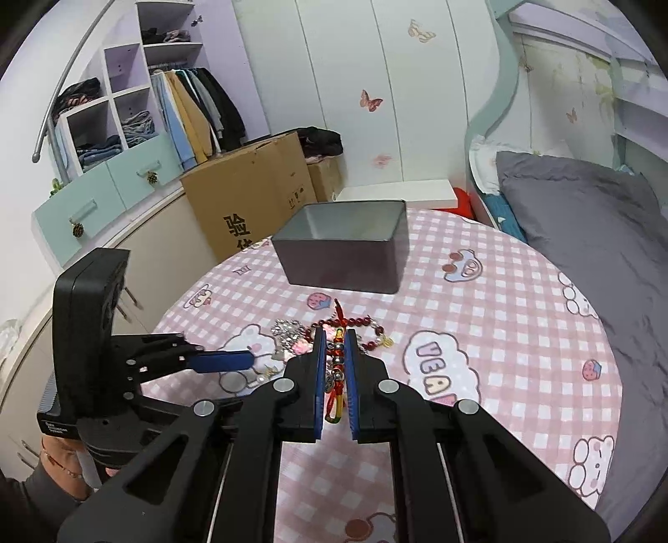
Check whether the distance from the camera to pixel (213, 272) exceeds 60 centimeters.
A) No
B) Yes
A)
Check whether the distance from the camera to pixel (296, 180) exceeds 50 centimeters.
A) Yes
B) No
A)
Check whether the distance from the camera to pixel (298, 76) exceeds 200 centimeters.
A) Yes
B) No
B)
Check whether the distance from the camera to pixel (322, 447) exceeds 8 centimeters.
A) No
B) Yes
B)
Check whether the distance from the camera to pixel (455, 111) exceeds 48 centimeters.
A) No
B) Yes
B)
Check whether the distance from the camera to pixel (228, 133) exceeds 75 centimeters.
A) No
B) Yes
B)
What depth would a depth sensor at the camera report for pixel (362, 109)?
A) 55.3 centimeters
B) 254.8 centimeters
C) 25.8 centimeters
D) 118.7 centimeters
D)
